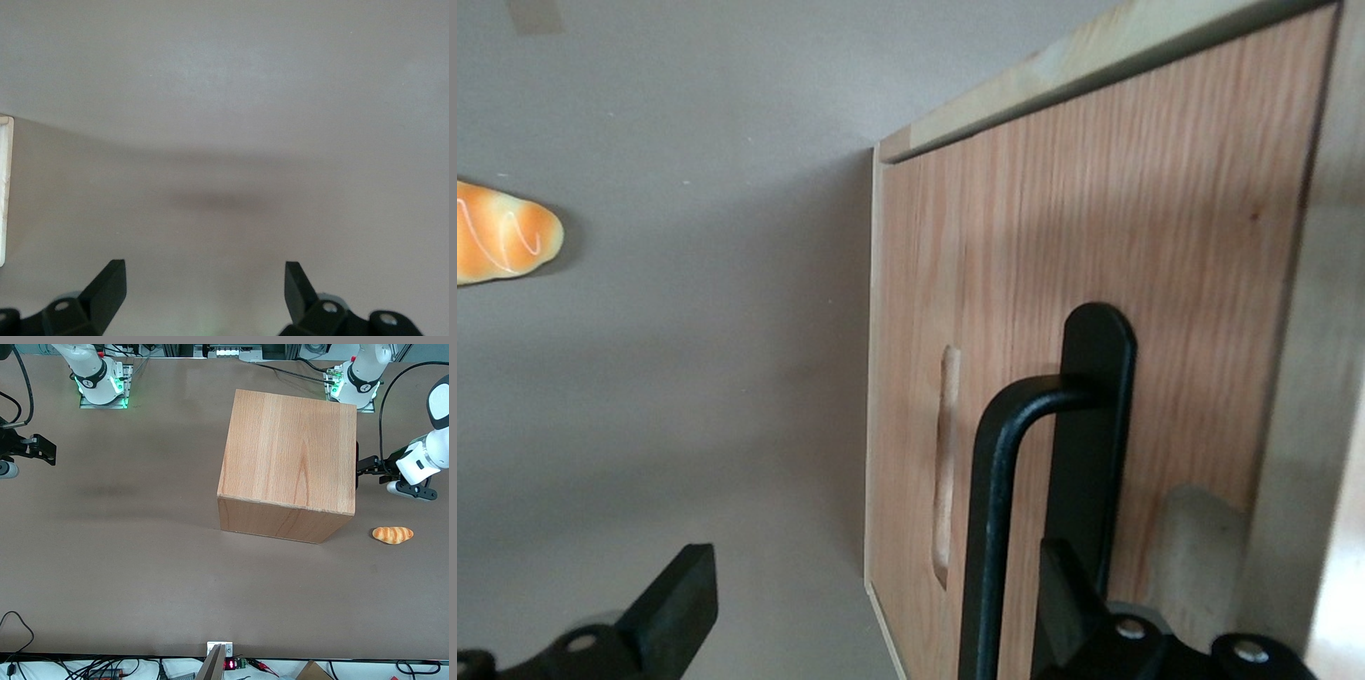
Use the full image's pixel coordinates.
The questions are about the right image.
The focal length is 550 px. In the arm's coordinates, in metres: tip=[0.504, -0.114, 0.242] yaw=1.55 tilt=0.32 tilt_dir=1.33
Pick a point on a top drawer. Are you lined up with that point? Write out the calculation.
Top drawer: at (1137, 255)
Spot straight below the gripper: (789, 349)
Gap right in the image ≈ 0.060 m
Gap up in the image ≈ 0.079 m
Image right, in the arm's axes = (cos(yaw), sin(yaw)) = (cos(1.55), sin(1.55)) = (0.021, 1.000)
Image up, in the arm's axes = (-sin(yaw), cos(yaw)) = (-1.000, 0.021)
Move = gap right × image right + gap up × image up = 0.060 × (0.021, 1.000) + 0.079 × (-1.000, 0.021) = (-0.078, 0.062) m
New position = tip + move = (0.504, -0.114) + (-0.078, 0.062) = (0.426, -0.052) m
Length of the move = √((-0.078)² + 0.062²) = 0.100 m
Lined up (within 0.02 m)? 0.100 ≥ 0.02, so no
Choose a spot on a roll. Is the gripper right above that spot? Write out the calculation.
Roll: at (499, 234)
Spot straight below the gripper: (789, 349)
Gap right in the image ≈ -0.151 m
Gap up in the image ≈ 0.082 m
Image right, in the arm's axes = (cos(yaw), sin(yaw)) = (cos(1.55), sin(1.55)) = (0.021, 1.000)
Image up, in the arm's axes = (-sin(yaw), cos(yaw)) = (-1.000, 0.021)
Move = gap right × image right + gap up × image up = -0.151 × (0.021, 1.000) + 0.082 × (-1.000, 0.021) = (-0.085, -0.149) m
New position = tip + move = (0.504, -0.114) + (-0.085, -0.149) = (0.419, -0.263) m
Length of the move = √((-0.085)² + (-0.149)²) = 0.172 m
Lined up (within 0.02 m)? 0.172 ≥ 0.02, so no
